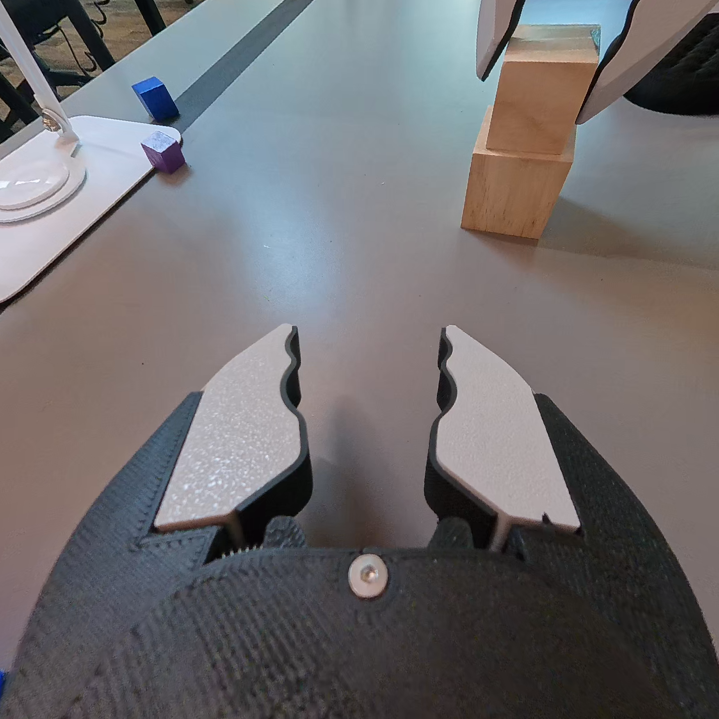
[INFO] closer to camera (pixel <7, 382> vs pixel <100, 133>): pixel <7, 382>
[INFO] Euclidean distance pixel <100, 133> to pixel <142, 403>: 315 mm
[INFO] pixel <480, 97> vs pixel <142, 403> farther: pixel <480, 97>
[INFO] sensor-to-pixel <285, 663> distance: 43 mm
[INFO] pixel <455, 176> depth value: 243 mm
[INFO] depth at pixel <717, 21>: 265 mm
